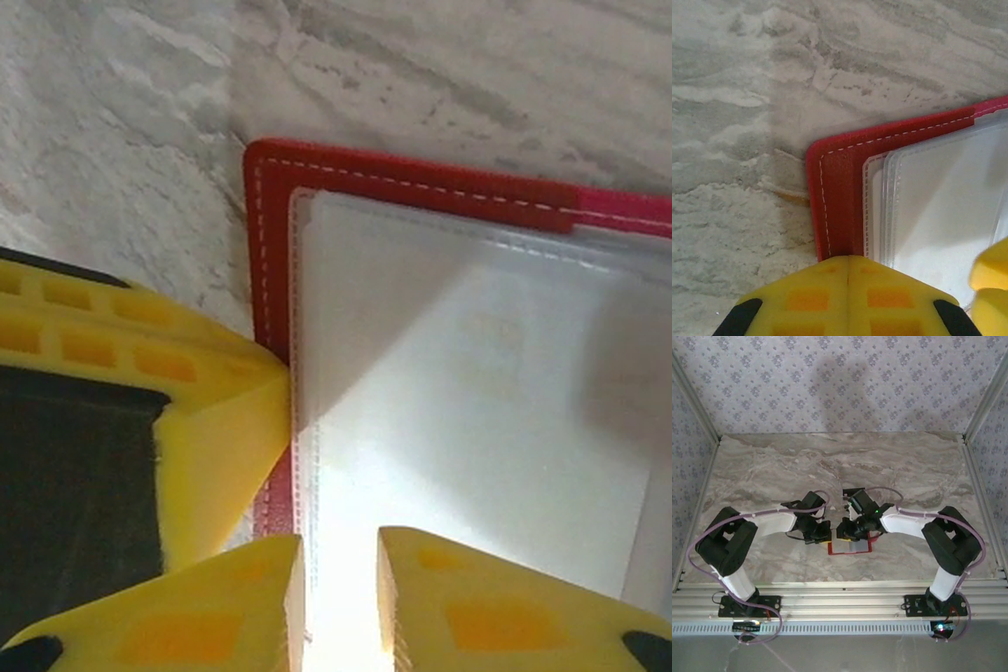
1. The pale card at (524, 444): less than 60 mm from camera?
no
2. The point at (348, 385) nearer to the lens than the point at (599, 93)?
no
3. Depth to the point at (484, 519), please. A rough figure will do. Tell me briefly.
Somewhere near 106 mm.
4. need distance the point at (655, 367) to the pale card at (524, 444)
A rough figure will do. Tell me briefly.
It's about 22 mm.
5. Estimate the camera's range to the point at (655, 367). A rough figure will do. Tell me briefly.
The point at (655, 367) sits about 83 mm away.
6. What is the depth value of the point at (652, 442)? A rough figure will do. Tell me briefly.
The depth is 86 mm.
7. What depth would a depth sensor at the camera report for the point at (594, 358)? A rough figure will do. Tell me briefly.
I'd estimate 87 mm.
8. How far is the point at (348, 385) away from the point at (484, 519)? A rough figure will do. Tell me briefly.
My estimate is 30 mm.
